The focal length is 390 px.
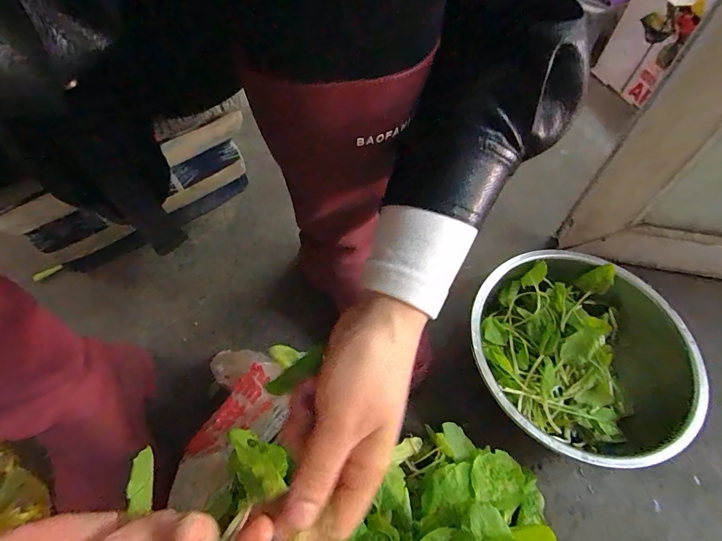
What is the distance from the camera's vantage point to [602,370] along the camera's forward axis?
0.45m

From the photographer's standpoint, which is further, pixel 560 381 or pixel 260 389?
pixel 560 381

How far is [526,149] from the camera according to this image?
0.802 ft

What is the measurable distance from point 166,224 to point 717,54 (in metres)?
0.57

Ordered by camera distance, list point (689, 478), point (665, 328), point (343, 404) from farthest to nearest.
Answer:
1. point (665, 328)
2. point (689, 478)
3. point (343, 404)

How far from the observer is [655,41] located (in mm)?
705

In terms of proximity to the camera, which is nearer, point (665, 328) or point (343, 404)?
point (343, 404)

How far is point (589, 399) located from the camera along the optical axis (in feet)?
1.49

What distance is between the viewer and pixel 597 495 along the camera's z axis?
1.481 feet

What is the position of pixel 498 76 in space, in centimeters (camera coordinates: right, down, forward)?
(7.7, -10.8, 21.6)

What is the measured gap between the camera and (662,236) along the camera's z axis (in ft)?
1.82

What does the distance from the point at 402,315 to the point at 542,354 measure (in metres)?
0.32

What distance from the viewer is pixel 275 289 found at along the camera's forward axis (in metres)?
0.56

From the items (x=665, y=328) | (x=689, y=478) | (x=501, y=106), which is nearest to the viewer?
(x=501, y=106)

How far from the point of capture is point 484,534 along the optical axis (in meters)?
0.30

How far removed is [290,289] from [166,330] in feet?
0.59

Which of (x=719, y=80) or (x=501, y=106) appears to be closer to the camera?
(x=501, y=106)

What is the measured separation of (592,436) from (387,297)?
0.37 metres

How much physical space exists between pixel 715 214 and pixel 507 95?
1.687 ft

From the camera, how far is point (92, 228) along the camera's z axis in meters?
0.54

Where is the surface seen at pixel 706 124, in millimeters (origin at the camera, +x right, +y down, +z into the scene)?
(380, -161, 425)

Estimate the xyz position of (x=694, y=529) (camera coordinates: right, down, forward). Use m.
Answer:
(0.375, 0.292, 0.435)

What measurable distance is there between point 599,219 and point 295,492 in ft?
1.81
